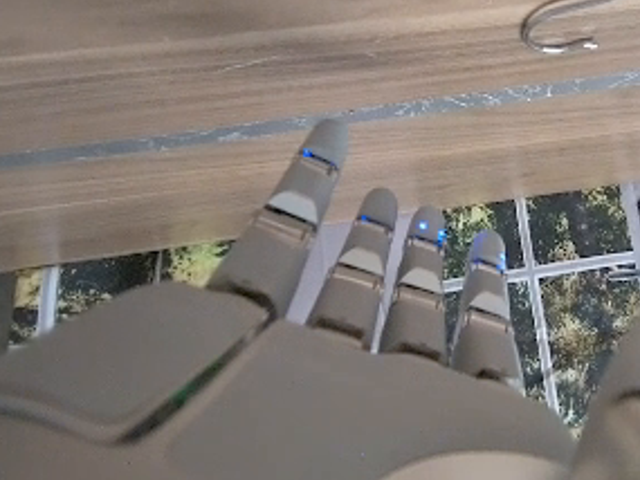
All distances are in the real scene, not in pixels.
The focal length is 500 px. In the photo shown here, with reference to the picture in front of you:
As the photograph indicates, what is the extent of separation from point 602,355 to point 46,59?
0.486 meters

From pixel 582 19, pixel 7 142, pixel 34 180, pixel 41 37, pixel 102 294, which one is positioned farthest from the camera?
pixel 102 294

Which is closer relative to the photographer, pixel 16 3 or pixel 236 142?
pixel 16 3

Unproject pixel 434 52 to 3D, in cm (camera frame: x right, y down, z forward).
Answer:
(5.6, -8.5, 24.0)

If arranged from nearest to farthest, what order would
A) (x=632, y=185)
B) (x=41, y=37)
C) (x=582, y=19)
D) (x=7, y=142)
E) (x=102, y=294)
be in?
(x=582, y=19)
(x=41, y=37)
(x=7, y=142)
(x=632, y=185)
(x=102, y=294)

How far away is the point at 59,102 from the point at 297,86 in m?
0.107

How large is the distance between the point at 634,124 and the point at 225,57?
0.288 m

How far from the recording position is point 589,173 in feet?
1.479

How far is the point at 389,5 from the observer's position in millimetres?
208

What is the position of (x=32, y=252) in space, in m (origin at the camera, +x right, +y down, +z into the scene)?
(-0.245, 0.010, 0.566)

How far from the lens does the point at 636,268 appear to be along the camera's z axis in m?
0.470

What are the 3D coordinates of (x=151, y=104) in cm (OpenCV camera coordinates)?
(-7.7, -6.3, 29.0)

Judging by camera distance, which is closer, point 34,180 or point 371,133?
point 371,133

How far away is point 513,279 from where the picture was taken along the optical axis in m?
0.508

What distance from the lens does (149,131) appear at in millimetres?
319

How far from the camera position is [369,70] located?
0.844ft

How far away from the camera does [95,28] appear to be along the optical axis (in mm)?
228

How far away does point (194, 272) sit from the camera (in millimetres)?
594

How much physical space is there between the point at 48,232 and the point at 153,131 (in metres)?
0.227

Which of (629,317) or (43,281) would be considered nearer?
(629,317)

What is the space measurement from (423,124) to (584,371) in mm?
321

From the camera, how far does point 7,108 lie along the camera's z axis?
0.293 metres

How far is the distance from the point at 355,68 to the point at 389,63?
0.66 inches
